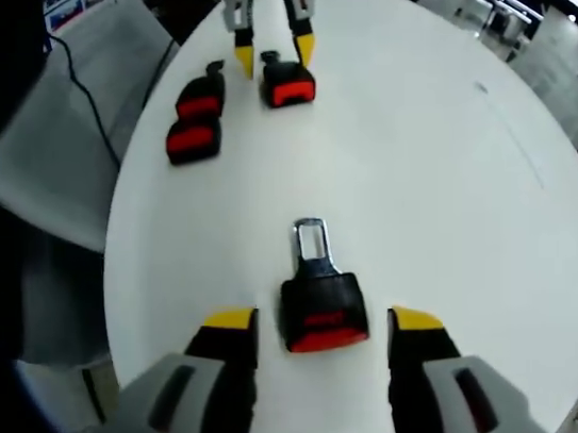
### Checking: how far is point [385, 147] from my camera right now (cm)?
21.0

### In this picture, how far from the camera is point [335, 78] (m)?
0.262

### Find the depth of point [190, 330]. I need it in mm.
146

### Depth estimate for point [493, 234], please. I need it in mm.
165

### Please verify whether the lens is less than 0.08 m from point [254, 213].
No

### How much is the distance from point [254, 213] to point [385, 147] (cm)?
14.7

